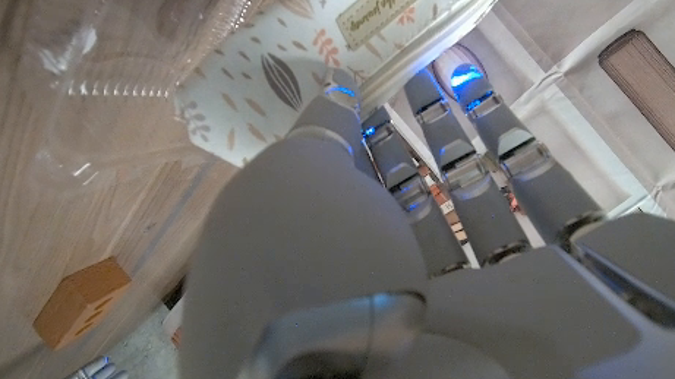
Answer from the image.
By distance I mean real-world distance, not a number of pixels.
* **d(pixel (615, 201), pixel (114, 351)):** 46 in.
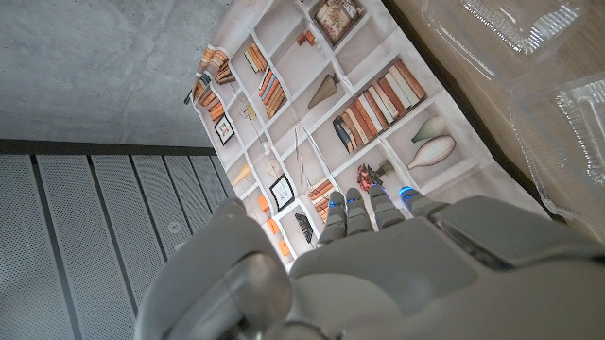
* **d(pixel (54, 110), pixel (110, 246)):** 26 in.
